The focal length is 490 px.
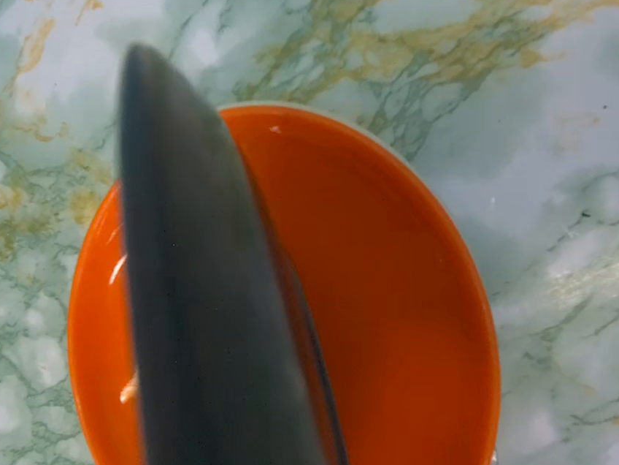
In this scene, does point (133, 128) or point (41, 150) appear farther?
point (41, 150)

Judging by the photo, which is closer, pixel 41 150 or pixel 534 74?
pixel 534 74

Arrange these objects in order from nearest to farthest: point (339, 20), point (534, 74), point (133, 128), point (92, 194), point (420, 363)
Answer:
1. point (133, 128)
2. point (420, 363)
3. point (534, 74)
4. point (339, 20)
5. point (92, 194)

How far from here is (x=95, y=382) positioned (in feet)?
0.551

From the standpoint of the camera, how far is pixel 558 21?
0.492 feet

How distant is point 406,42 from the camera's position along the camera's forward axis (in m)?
0.166

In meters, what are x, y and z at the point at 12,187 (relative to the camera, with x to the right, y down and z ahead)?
(-0.133, -0.017, 0.231)

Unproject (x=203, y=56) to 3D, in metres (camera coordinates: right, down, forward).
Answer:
(-0.039, -0.060, 0.195)

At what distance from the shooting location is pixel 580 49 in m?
0.148

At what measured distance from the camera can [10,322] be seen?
0.232 m

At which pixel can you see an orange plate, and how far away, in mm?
[396, 329], 135 mm

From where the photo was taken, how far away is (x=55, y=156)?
222 mm

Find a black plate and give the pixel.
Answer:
[237,368]

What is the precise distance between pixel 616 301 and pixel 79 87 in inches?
8.43

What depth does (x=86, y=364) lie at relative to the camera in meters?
0.168

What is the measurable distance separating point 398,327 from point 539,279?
5.0cm

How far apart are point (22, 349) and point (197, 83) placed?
143mm

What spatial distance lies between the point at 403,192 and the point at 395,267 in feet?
0.063

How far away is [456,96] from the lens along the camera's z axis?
160mm
